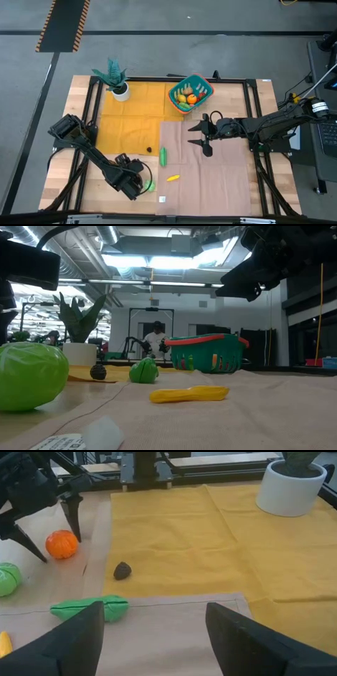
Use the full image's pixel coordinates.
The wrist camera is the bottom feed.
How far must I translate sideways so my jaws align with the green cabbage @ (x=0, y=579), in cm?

About 19 centimetres left.

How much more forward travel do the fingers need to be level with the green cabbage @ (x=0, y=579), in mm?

Close to 193 millimetres.

